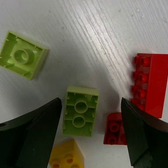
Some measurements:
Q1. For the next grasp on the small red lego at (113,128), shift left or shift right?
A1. Should be right.

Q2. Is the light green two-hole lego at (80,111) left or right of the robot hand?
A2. Easy: left.

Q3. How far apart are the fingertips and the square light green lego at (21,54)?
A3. Roughly 8.0 centimeters.

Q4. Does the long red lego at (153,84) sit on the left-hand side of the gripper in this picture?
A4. nope

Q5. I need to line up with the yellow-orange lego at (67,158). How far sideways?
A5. For the yellow-orange lego at (67,158): 2.5 centimeters to the left.

